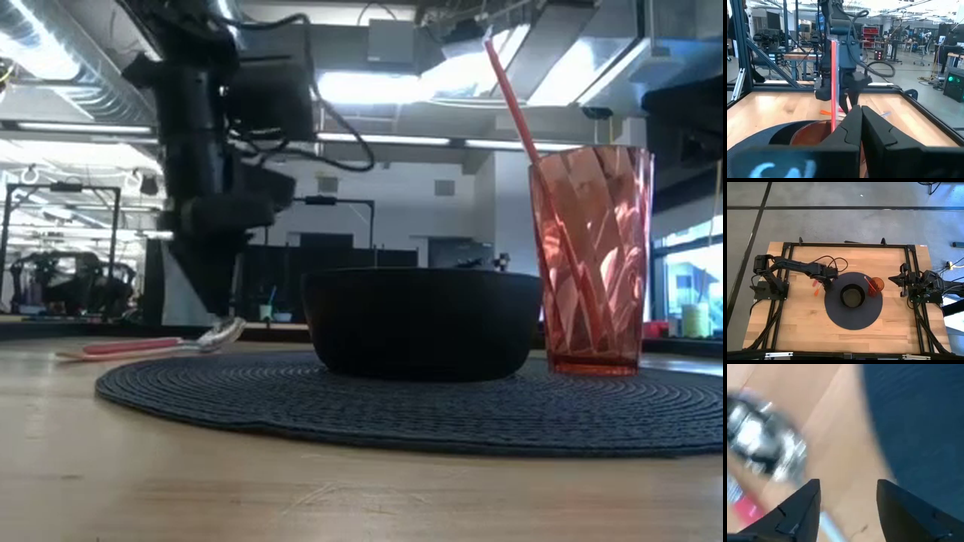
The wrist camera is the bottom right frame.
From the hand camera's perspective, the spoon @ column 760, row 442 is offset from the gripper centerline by 11 millimeters up.
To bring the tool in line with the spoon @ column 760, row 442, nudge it left.
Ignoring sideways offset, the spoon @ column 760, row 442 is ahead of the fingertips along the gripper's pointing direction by 42 millimeters.
